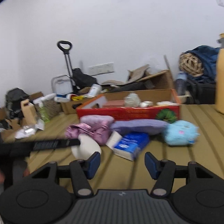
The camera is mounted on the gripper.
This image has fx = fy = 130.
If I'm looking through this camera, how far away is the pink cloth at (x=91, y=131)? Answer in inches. Around 12.8 inches
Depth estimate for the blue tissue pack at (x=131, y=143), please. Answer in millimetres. Around 265 millimetres
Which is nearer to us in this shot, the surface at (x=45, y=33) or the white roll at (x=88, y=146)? The white roll at (x=88, y=146)
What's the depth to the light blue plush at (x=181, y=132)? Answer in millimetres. Around 243 millimetres
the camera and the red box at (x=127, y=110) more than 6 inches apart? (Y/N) Y
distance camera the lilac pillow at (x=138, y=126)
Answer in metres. Around 0.283 metres
